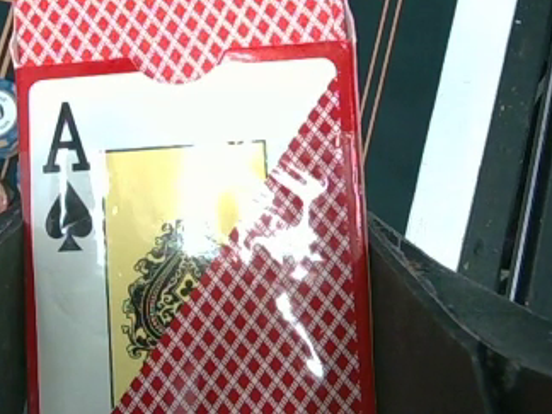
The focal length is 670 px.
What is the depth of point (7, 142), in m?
0.37
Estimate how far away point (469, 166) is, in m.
0.38
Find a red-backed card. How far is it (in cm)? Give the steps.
Pixel: (200, 351)
Edge pixels: (24, 167), (357, 154)
Size in pixels = √((357 − 24)² + (167 − 154)²) = 333 px
Physical size ≈ 6.2 cm
Distance = focal length × physical size ÷ size in pixels = 670 × 6.2 ÷ 333 = 12.5 cm
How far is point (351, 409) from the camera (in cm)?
4.4
